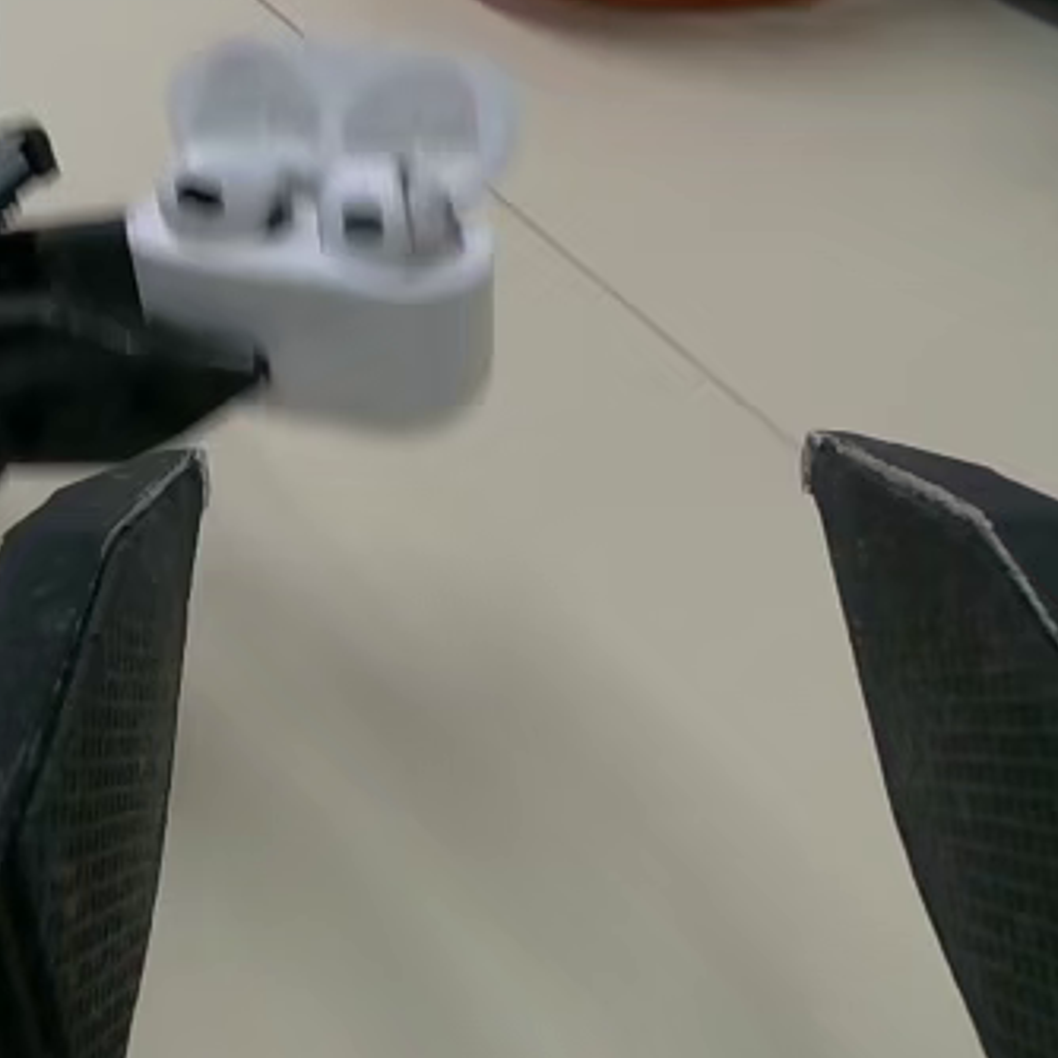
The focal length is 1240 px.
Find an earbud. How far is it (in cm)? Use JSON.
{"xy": [388, 210], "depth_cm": 16.9}
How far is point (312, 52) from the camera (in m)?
0.19
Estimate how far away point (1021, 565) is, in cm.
7.2
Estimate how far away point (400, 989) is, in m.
0.23
